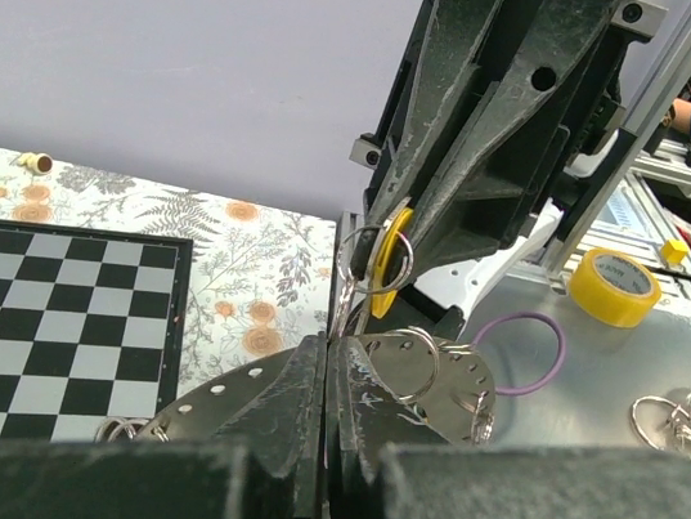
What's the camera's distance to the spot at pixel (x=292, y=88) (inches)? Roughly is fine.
about 26 in

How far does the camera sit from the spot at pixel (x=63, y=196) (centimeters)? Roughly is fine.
about 65 cm

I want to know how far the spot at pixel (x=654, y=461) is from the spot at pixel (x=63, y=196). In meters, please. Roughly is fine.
about 0.71 m

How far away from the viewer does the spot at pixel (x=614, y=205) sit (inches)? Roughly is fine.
about 38 in

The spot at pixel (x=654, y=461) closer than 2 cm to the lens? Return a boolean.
false

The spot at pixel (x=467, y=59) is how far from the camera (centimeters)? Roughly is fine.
about 17 cm

